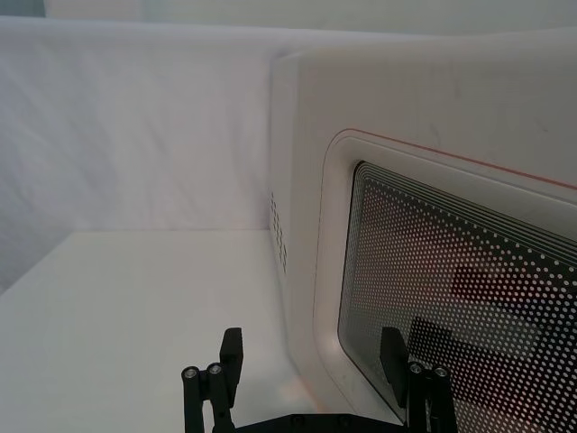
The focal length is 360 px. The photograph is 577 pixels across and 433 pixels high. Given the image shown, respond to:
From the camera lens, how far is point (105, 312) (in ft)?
1.248

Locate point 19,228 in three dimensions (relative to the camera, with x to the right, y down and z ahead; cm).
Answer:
(-41.7, 1.8, 54.1)

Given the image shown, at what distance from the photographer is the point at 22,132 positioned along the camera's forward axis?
19.20 inches

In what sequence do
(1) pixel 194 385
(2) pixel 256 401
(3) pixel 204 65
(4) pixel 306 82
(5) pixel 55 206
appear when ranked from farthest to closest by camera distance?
(5) pixel 55 206 > (3) pixel 204 65 > (2) pixel 256 401 > (4) pixel 306 82 > (1) pixel 194 385

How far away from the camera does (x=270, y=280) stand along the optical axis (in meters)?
0.451

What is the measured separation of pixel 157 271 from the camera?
0.458 metres

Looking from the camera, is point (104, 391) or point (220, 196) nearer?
point (104, 391)

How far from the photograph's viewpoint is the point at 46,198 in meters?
0.528

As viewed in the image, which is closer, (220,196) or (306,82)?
(306,82)

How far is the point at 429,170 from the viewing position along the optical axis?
0.143 metres

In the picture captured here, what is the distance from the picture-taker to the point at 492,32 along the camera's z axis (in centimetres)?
61.0

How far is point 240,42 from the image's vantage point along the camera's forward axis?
1.549ft

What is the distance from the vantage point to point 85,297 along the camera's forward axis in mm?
401

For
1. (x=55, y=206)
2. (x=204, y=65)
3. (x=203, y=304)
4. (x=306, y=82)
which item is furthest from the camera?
(x=55, y=206)

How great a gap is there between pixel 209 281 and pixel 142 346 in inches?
4.72

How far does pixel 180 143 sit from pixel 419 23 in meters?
0.436

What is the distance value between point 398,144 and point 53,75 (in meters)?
0.496

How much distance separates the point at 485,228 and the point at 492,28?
0.641m

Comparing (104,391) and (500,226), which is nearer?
(500,226)

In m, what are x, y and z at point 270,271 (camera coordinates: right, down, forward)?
(-0.028, 0.073, 0.472)

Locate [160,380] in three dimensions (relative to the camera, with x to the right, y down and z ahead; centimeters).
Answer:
(-11.3, 14.0, 30.5)

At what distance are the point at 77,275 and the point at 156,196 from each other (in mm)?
161

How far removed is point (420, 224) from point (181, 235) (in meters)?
0.454
